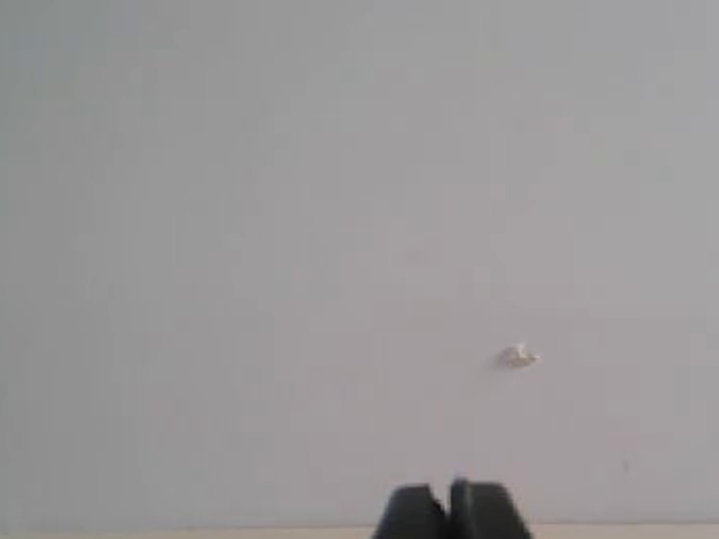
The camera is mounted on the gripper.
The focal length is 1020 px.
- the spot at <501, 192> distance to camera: 68.1 centimeters
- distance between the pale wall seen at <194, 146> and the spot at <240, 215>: 5.3 centimeters
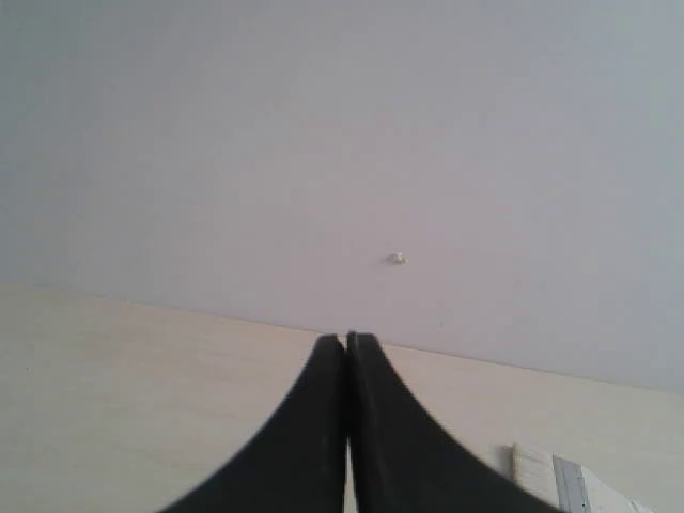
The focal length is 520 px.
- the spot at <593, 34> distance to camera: 64.2 centimeters
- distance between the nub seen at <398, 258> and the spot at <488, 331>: 17.5 centimeters
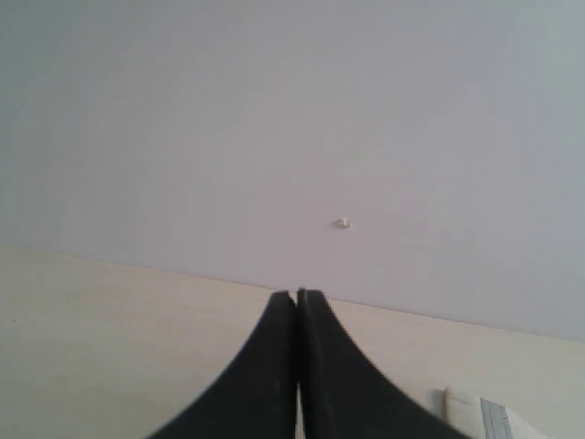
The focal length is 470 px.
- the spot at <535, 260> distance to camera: 74.9 centimeters
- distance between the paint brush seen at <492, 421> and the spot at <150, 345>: 39.3 centimeters
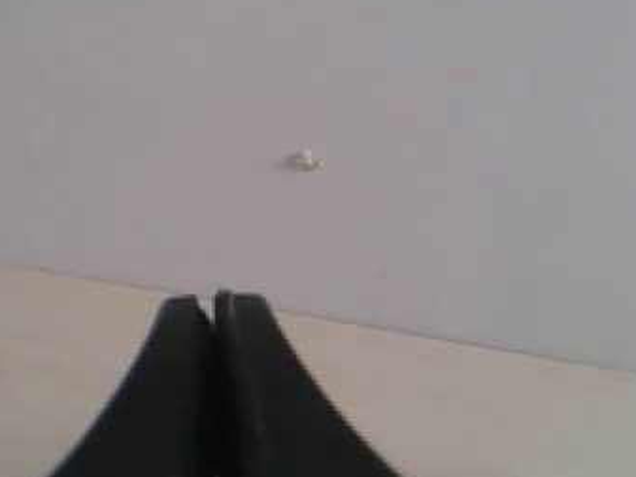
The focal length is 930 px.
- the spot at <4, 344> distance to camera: 61.1 centimeters
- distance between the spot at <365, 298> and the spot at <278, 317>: 7.3 centimeters
